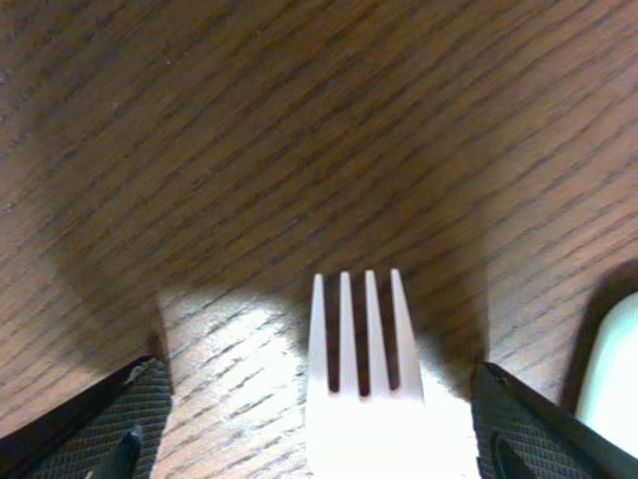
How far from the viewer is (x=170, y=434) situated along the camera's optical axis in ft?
0.333

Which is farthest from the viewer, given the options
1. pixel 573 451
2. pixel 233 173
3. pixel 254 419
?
pixel 254 419

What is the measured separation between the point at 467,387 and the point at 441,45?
72mm

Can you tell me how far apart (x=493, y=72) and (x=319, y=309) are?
0.054 m

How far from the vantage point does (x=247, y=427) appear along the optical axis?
0.331 feet

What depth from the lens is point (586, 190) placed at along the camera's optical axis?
82mm

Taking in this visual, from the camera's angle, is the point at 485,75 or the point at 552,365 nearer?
the point at 485,75

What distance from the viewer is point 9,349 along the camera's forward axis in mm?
91

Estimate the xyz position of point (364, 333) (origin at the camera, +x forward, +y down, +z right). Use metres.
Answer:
(0.091, 0.020, 0.010)

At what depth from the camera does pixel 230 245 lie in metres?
0.085

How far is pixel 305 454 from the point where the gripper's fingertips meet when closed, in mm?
20

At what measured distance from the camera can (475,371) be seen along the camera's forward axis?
95 mm

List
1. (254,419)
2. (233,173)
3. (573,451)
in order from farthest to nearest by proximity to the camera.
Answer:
(254,419) → (233,173) → (573,451)

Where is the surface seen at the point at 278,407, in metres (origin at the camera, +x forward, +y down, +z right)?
(0.099, 0.039, -0.009)

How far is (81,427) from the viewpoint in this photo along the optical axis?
6.3 cm

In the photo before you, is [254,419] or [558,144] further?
[254,419]

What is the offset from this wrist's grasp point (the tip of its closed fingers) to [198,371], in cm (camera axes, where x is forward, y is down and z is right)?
(0.0, -0.5, -2.5)

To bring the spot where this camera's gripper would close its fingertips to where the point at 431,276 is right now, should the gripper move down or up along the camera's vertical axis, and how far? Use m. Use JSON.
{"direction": "up", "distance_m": 0.027}

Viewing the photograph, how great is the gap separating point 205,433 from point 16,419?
0.043 metres

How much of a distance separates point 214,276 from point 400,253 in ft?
0.124

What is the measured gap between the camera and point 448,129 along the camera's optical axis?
0.256 ft

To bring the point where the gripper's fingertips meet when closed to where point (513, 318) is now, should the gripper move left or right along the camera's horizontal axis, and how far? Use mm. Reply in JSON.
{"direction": "right", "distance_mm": 43}

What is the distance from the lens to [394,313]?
0.293 ft

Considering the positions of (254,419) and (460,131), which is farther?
(254,419)

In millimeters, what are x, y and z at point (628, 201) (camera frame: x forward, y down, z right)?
(83, -7, 60)

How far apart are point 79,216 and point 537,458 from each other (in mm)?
91
